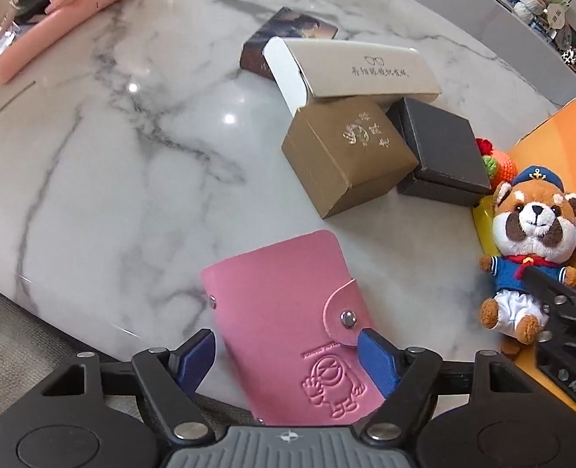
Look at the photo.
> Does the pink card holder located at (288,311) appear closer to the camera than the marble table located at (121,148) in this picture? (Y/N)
Y
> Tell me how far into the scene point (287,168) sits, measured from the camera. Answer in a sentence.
Point (287,168) lies at roughly 0.207 meters from the camera.
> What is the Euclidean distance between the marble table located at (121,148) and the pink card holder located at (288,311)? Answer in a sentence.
A straight line from the marble table located at (121,148) to the pink card holder located at (288,311) would be 0.144 meters long.
